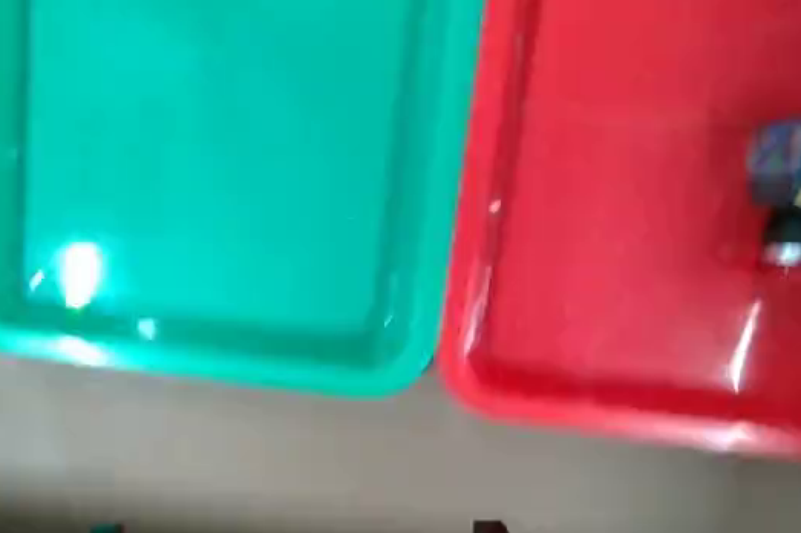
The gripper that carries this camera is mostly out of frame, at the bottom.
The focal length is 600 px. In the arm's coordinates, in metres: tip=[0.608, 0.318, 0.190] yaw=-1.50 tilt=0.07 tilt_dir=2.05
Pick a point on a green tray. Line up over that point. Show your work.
Green tray: pixel (201, 146)
Spot straight below the gripper: (341, 381)
Error right in the picture ≈ -0.076 m
Error up in the picture ≈ 0.123 m
Picture right, in the arm's axes = (cos(yaw), sin(yaw)) = (cos(-1.50), sin(-1.50)) = (0.071, -0.997)
Picture up, in the arm's axes = (-sin(yaw), cos(yaw)) = (0.997, 0.071)
Move = error right × picture right + error up × picture up = -0.076 × (0.071, -0.997) + 0.123 × (0.997, 0.071) = (0.117, 0.085) m
New position = tip + move = (0.608, 0.318) + (0.117, 0.085) = (0.725, 0.403) m
Distance to move = √(0.117² + 0.085²) = 0.145 m
Lined up to begin with (within 0.02 m)? 0.145 ≥ 0.02, so no
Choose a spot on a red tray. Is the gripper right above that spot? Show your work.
Red tray: pixel (616, 307)
Spot straight below the gripper: (341, 381)
Error right in the picture ≈ 0.149 m
Error up in the picture ≈ 0.035 m
Picture right, in the arm's axes = (cos(yaw), sin(yaw)) = (cos(-1.50), sin(-1.50)) = (0.071, -0.997)
Picture up, in the arm's axes = (-sin(yaw), cos(yaw)) = (0.997, 0.071)
Move = error right × picture right + error up × picture up = 0.149 × (0.071, -0.997) + 0.035 × (0.997, 0.071) = (0.045, -0.146) m
New position = tip + move = (0.608, 0.318) + (0.045, -0.146) = (0.653, 0.172) m
Distance to move = √(0.045² + (-0.146)²) = 0.153 m
Lined up (within 0.02 m)? 0.153 ≥ 0.02, so no
